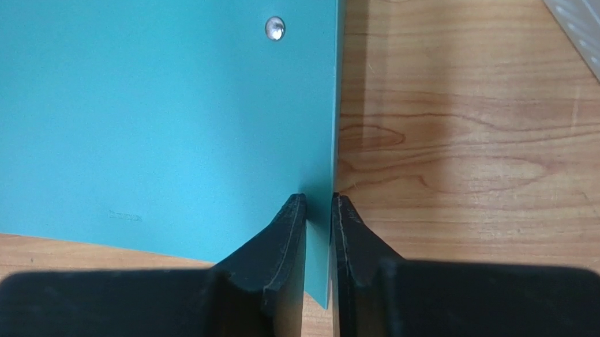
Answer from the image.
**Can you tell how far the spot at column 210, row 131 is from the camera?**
approximately 16.4 cm

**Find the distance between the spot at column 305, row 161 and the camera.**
approximately 15.3 cm

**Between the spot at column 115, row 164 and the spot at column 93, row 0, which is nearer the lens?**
the spot at column 93, row 0

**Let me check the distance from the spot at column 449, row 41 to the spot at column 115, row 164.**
approximately 16.4 cm

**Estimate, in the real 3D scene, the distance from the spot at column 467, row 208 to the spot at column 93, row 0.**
approximately 17.7 cm

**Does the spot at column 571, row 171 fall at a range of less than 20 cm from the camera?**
yes

